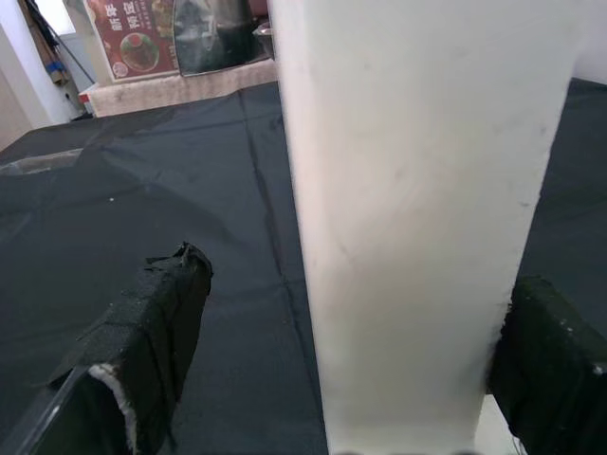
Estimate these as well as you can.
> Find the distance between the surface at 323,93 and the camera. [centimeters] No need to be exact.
about 5 cm
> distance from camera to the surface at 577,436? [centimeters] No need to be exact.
about 6 cm
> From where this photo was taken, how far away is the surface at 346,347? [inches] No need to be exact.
about 3 in
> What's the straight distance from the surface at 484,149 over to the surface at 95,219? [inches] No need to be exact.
about 15 in
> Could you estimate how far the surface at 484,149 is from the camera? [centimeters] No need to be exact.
about 6 cm
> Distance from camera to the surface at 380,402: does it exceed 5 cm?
yep
